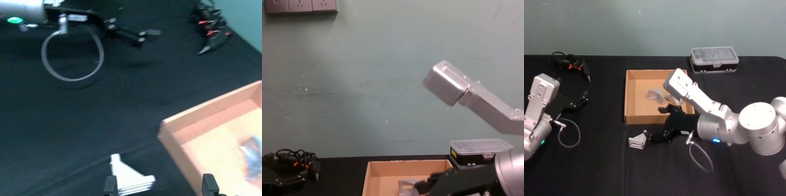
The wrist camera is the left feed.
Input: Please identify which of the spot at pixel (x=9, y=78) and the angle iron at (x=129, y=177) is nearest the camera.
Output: the angle iron at (x=129, y=177)
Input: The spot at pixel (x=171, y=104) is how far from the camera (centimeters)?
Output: approx. 34.0 cm
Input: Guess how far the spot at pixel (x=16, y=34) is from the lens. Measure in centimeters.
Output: approx. 40.9 cm
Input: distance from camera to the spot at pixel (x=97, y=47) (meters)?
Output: approx. 0.410 m
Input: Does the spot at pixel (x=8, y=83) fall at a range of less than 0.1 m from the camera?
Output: nope
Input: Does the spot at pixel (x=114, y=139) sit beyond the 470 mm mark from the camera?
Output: nope
